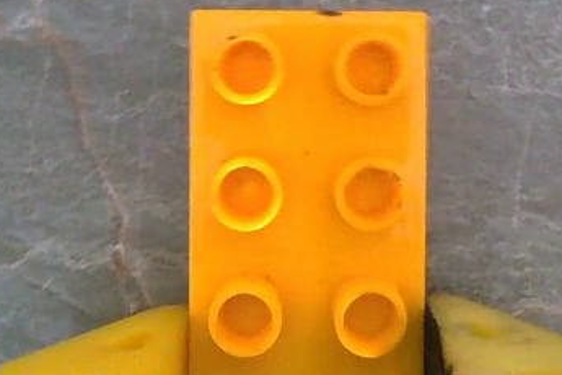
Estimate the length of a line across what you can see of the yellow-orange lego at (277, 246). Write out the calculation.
Real span ≈ 3.0 cm
Edge pixels: (191, 246), (424, 248)
Span in pixels = √((424 − 191)² + (248 − 246)²) = 233 px
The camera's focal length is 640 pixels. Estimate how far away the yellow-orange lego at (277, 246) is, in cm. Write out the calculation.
Depth = focal length × real span ÷ span in pixels = 640 × 3.0 ÷ 233 = 8.2 cm
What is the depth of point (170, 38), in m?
0.094
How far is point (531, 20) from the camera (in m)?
0.095
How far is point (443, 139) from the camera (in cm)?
9.5
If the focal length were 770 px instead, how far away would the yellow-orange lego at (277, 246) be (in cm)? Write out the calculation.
Depth = focal length × real span ÷ span in pixels = 770 × 3.0 ÷ 233 = 9.9 cm
